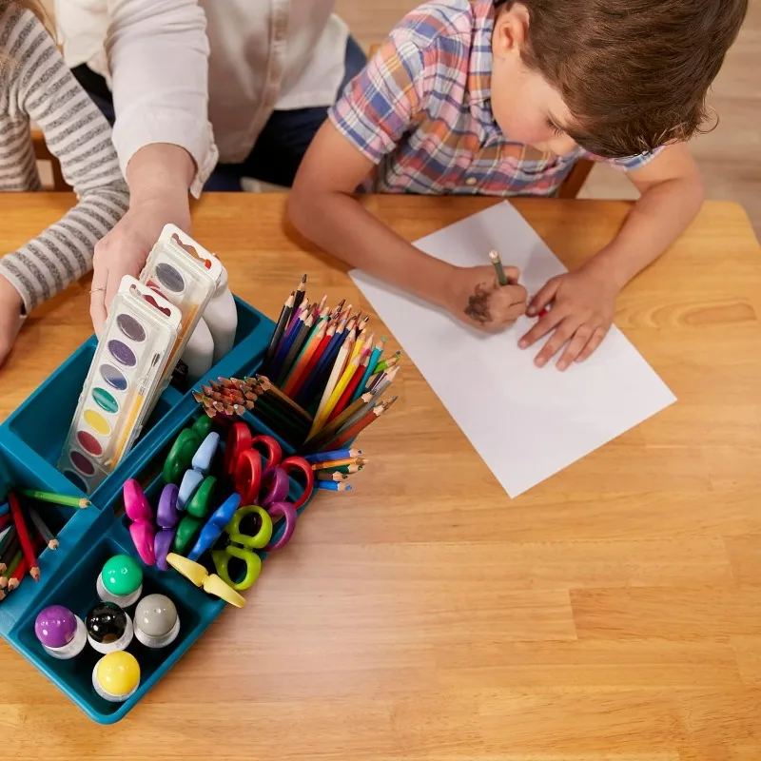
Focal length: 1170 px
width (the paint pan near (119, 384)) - 6.1 centimetres
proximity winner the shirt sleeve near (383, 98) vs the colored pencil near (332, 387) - the colored pencil
